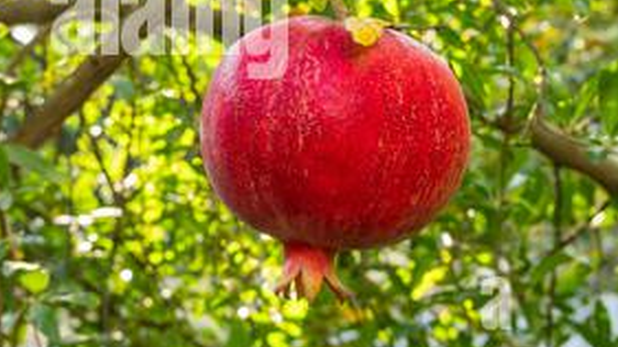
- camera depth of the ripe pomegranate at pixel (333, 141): 51 centimeters
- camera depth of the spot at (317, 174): 51 centimeters
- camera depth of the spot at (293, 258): 56 centimeters
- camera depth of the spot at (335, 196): 52 centimeters
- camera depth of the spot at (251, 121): 52 centimeters
